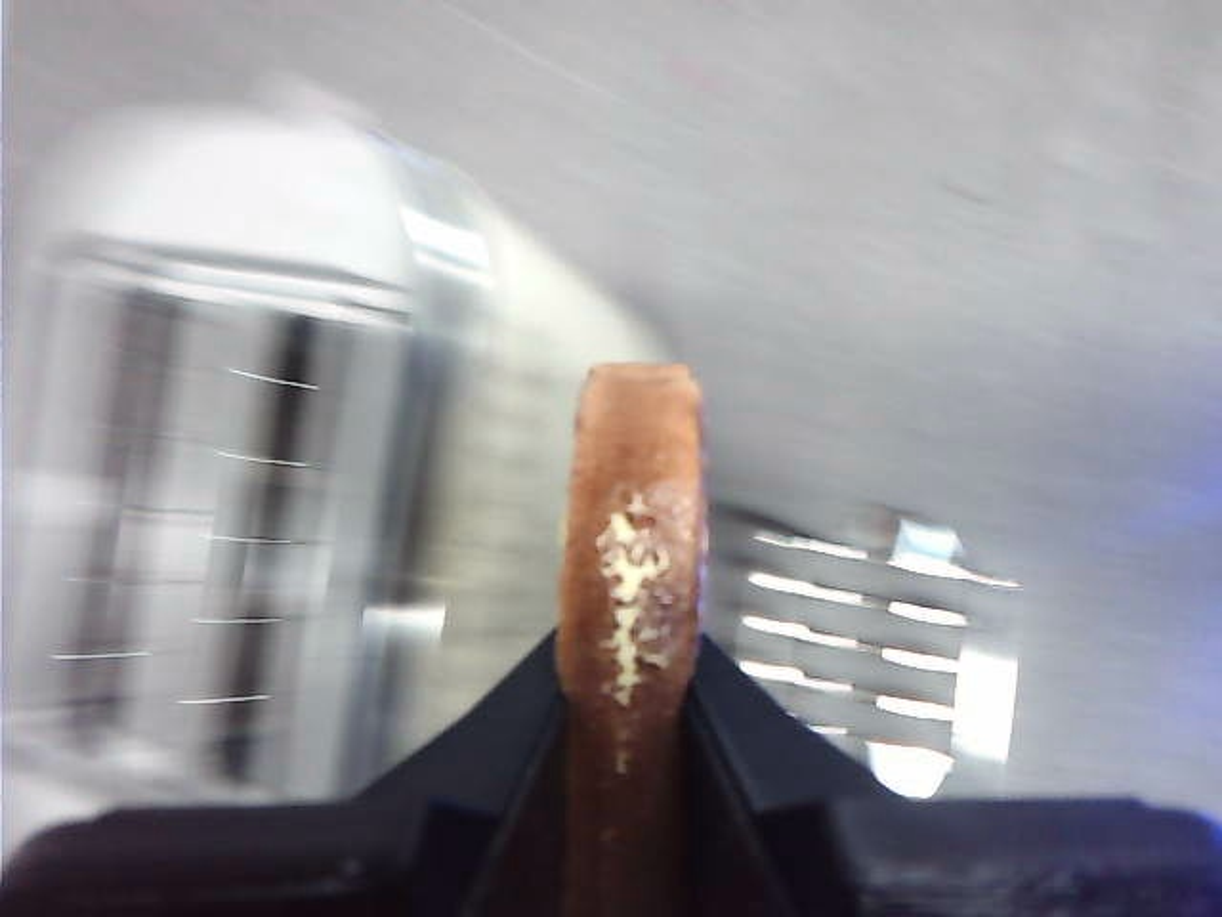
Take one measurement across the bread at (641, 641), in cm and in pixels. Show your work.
Real size ~ 1.6 cm
Edge pixels: (557, 637), (696, 644)
Apparent size = sqrt((696 - 557)**2 + (644 - 637)**2) = 139 px
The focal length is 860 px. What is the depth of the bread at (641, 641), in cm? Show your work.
Depth = focal length * real size / apparent size = 860 * 1.6 / 139 = 9.9 cm
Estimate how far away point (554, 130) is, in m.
0.431
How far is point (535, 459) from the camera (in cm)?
28.6
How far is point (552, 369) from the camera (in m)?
0.294
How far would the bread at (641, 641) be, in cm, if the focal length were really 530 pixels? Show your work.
Depth = focal length * real size / apparent size = 530 * 1.6 / 139 = 6.1 cm
